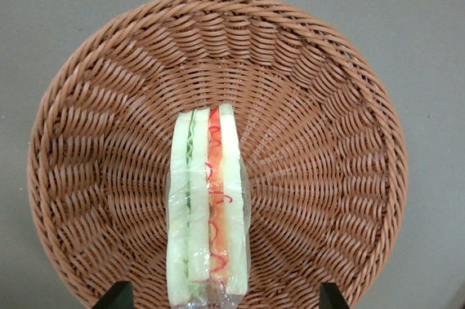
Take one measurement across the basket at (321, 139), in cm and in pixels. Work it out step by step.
Physical span ≈ 28.9 cm
Opposite edges: (68, 286), (364, 61)
Apparent span = √((364 − 68)² + (286 − 61)²) = 372 px
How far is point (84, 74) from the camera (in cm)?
22.7
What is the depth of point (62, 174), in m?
0.250
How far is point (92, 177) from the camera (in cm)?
27.5
